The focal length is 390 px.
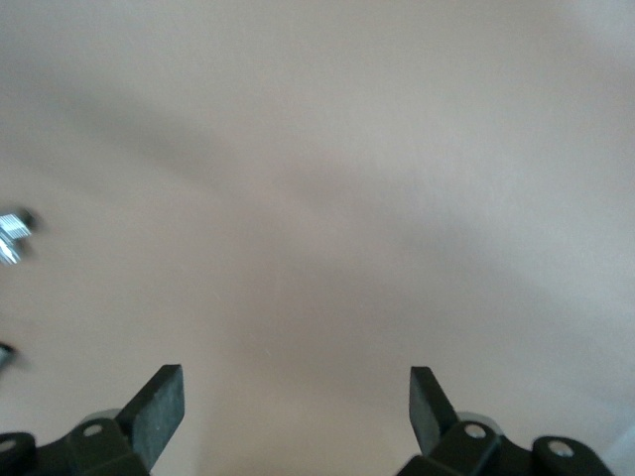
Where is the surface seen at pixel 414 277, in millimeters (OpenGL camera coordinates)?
(96, -36, -394)

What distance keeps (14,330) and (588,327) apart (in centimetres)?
61.4

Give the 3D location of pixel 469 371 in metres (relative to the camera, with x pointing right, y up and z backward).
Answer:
(0.176, -0.153, -0.452)

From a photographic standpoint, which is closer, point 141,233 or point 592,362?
point 141,233

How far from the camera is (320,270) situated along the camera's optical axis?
377 millimetres

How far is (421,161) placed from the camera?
34.9 centimetres

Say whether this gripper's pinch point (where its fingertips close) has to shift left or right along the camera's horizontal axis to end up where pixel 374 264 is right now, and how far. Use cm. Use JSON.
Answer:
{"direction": "right", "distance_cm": 6.4}

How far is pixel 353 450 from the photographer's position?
1.566ft

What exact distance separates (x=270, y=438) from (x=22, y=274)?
311 mm

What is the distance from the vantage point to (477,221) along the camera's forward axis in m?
0.379

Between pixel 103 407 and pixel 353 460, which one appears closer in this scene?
pixel 103 407

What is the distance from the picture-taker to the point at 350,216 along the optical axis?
360 mm

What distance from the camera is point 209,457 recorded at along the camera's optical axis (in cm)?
45.1

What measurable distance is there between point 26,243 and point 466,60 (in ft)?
1.341

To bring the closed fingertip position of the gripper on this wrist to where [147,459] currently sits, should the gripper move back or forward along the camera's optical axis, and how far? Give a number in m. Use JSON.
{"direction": "back", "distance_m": 0.034}

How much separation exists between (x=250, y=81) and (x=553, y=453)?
0.301 meters

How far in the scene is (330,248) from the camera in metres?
0.370

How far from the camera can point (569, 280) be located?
42.2 centimetres

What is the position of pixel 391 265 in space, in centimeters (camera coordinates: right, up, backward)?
(7.1, -2.3, -38.5)

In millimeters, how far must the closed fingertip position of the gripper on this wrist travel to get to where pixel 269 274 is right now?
213

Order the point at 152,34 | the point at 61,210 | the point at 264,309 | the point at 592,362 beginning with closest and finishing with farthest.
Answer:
the point at 152,34 < the point at 61,210 < the point at 264,309 < the point at 592,362

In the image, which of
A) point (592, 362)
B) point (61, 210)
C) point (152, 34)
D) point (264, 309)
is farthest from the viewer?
point (592, 362)

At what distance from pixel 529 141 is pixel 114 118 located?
361mm

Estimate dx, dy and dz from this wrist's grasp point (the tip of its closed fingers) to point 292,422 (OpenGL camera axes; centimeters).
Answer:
(-2.3, -14.9, -28.3)

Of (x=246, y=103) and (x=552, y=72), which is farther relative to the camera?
(x=552, y=72)

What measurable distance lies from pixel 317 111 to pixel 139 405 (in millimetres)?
264

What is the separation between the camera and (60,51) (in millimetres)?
282
